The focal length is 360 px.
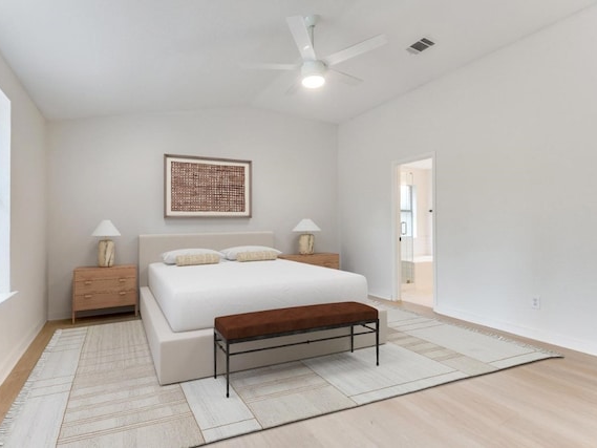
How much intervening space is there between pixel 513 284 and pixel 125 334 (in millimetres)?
4022

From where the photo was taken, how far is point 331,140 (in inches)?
253

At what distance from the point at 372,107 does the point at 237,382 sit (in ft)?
14.7

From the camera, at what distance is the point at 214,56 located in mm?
3498

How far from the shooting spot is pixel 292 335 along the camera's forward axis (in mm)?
2664

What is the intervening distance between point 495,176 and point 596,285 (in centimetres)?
137

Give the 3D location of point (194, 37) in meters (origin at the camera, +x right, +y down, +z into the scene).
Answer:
(-0.87, -1.57, 3.04)

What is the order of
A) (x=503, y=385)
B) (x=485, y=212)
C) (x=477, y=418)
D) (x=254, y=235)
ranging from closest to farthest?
(x=477, y=418) → (x=503, y=385) → (x=485, y=212) → (x=254, y=235)

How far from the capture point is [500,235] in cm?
383

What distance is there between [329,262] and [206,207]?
2091 mm

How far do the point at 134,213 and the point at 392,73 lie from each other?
380 centimetres

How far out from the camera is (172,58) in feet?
11.0

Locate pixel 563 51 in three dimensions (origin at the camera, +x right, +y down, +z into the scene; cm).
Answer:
(239, -155, 328)

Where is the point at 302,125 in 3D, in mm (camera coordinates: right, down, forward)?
(69, -1669, 6145)

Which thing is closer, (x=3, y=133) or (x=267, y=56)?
(x=3, y=133)

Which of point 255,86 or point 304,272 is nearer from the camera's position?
point 304,272

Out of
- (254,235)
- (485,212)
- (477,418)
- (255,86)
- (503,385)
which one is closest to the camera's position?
(477,418)

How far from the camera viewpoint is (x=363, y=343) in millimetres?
3190

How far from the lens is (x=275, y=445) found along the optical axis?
6.04 ft

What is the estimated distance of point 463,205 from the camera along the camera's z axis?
424 cm

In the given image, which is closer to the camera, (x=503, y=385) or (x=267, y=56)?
(x=503, y=385)

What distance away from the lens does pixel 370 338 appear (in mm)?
3238

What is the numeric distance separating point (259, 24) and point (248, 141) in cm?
266
